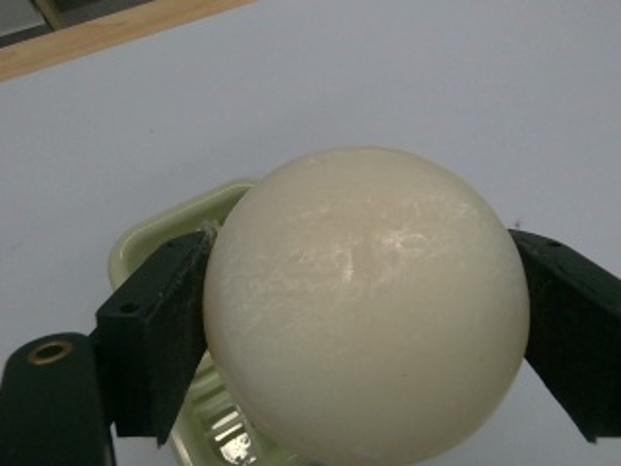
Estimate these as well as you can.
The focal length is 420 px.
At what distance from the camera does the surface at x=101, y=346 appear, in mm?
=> ~67 millimeters.
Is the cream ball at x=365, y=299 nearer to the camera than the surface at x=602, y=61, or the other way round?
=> The cream ball at x=365, y=299.
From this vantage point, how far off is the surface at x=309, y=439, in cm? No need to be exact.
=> ~7 centimeters.
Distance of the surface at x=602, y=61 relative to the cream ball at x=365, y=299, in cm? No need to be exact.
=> ~31 centimeters.
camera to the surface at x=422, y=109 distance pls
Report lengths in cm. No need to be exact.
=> ~26 centimeters.
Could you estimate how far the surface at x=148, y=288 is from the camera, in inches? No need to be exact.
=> ~3 inches.
